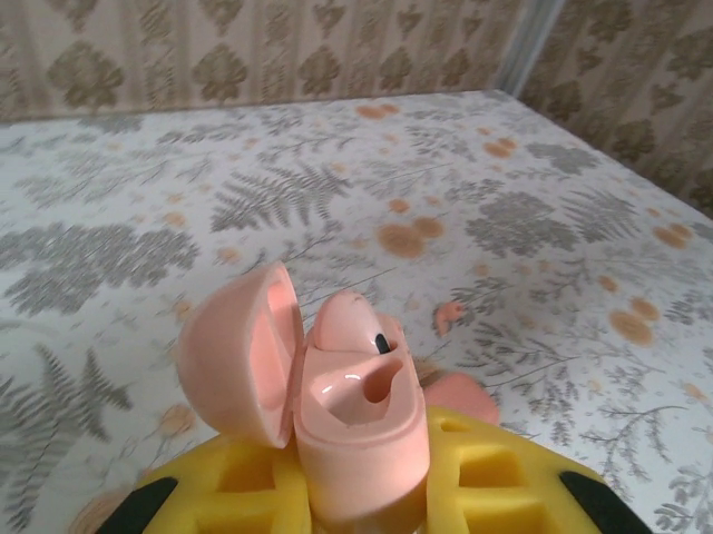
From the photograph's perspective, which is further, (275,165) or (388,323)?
(275,165)

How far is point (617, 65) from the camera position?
0.696 m

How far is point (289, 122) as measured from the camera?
516 mm

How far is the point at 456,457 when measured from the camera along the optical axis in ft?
0.222

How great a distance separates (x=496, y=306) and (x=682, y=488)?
0.556 ft

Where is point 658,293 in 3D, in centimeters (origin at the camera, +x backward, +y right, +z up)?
(-43.7, 30.4, -2.6)

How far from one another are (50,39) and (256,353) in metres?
0.494

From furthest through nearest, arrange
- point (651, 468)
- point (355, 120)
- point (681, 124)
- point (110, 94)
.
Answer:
point (681, 124) > point (355, 120) > point (110, 94) > point (651, 468)

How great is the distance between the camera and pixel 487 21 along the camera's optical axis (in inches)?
28.42

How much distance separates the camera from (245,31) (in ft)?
1.646

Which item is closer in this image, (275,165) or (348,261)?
(348,261)

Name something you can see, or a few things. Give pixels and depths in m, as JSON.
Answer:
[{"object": "lid", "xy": [237, 355], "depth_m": 0.057}, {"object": "empty well", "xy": [378, 385], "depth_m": 0.078}, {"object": "charging case", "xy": [357, 429], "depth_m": 0.060}]

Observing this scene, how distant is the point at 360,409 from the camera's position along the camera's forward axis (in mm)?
72

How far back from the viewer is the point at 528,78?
82.3 cm

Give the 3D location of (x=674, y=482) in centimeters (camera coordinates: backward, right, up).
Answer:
(-28.2, 20.6, -14.1)

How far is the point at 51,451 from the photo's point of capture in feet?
0.698

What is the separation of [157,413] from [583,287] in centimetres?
37.5

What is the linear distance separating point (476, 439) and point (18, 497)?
0.228m
